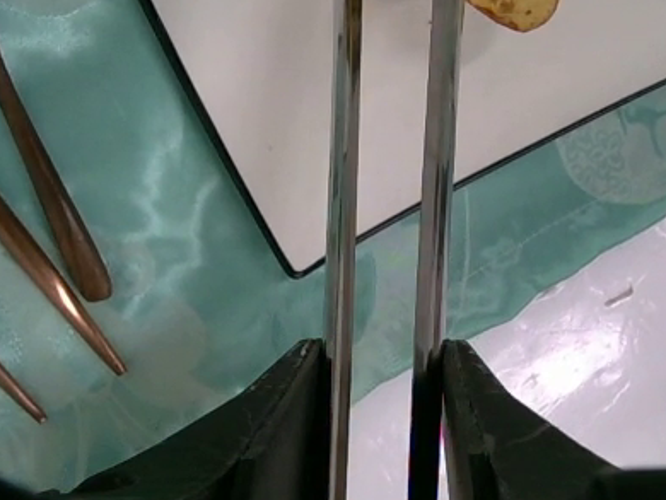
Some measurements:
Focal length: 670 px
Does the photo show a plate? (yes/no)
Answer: yes
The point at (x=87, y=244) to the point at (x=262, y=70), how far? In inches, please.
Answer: I get 3.5 inches.
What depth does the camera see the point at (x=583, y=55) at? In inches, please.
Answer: The camera is 10.7 inches from the point at (x=583, y=55).
